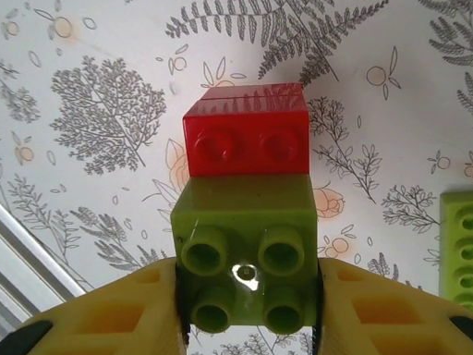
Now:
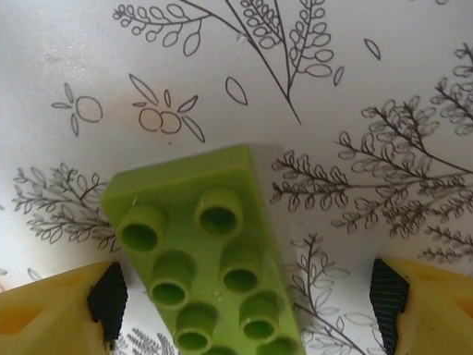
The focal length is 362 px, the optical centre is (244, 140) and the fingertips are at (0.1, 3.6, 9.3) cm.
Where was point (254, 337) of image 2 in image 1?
out of view
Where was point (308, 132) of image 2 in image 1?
out of view
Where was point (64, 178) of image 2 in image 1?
[414, 192]
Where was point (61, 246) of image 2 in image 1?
[393, 226]
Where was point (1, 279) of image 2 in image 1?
[350, 241]
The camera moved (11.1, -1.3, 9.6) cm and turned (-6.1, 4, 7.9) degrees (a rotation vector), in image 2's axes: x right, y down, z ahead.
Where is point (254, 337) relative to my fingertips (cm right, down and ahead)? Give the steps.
Same point in image 1: out of view, so can't triangulate
Depth ~ 8.5 cm
Right of the camera = (x - centre x) * depth / focal length = (254 - 244) * 8.5 / 362 = 0.2 cm
Down from the camera = (y - centre y) * depth / focal length = (337 - 140) * 8.5 / 362 = 4.6 cm
From the fingertips = (right, down, depth) - fingertips = (0.2, 4.6, 8.5) - (0.1, 3.6, 9.3) = (0.1, 1.0, -0.8) cm
Between the fingers? yes
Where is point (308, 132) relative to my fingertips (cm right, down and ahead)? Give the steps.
Same point in image 1: out of view, so can't triangulate
Depth ~ 7.6 cm
Right of the camera = (x - centre x) * depth / focal length = (308 - 244) * 7.6 / 362 = 1.3 cm
Down from the camera = (y - centre y) * depth / focal length = (132 - 140) * 7.6 / 362 = -0.2 cm
From the fingertips = (right, down, depth) - fingertips = (1.3, -0.2, 7.6) - (0.1, 3.6, 9.3) = (1.2, -3.8, -1.7) cm
Between the fingers? no
